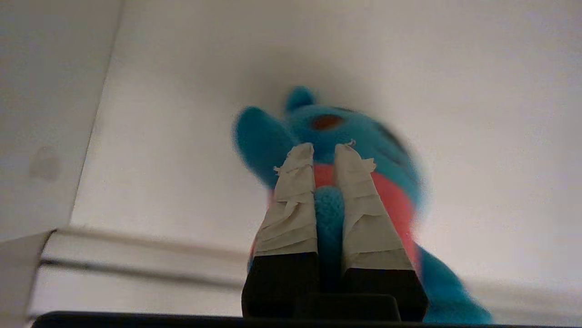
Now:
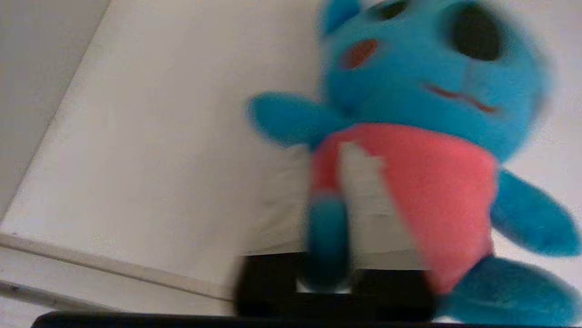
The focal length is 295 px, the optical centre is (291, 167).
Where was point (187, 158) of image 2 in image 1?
[211, 156]
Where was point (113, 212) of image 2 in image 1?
[155, 203]
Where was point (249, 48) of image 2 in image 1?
[255, 53]
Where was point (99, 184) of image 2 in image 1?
[139, 182]
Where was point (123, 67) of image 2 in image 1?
[144, 74]
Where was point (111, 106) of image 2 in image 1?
[139, 112]
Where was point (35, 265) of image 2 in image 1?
[94, 250]
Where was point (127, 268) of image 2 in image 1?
[173, 246]
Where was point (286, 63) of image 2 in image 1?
[288, 68]
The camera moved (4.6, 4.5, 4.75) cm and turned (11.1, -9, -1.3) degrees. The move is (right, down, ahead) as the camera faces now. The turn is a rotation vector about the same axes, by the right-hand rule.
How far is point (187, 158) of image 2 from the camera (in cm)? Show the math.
In image 1: (211, 156)
Lens distortion: small
With the camera's turn undone = (211, 156) rotated by (-11.1, 9, 1.3) degrees = (258, 212)
Parallax in x = 258 − 187 = 71 px
Pixels from centre = 258 − 291 = -33 px
Depth = (focal length × move right − pixels from centre × move ahead) / parallax = (295 × 4.6 − (-33) × 4.75) / 71 = (1357 − (-156.75)) / 71 = 1513.75 / 71 = 21.3 cm
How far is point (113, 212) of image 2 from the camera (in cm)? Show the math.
In image 1: (155, 203)
Lens distortion: small
With the camera's turn undone = (155, 203) rotated by (-11.1, 9, 1.3) degrees = (202, 257)
Parallax in x = 202 − 113 = 89 px
Pixels from centre = 202 − 291 = -89 px
Depth = (focal length × move right − pixels from centre × move ahead) / parallax = (295 × 4.6 − (-89) × 4.75) / 89 = (1357 − (-422.75)) / 89 = 1779.75 / 89 = 20.0 cm
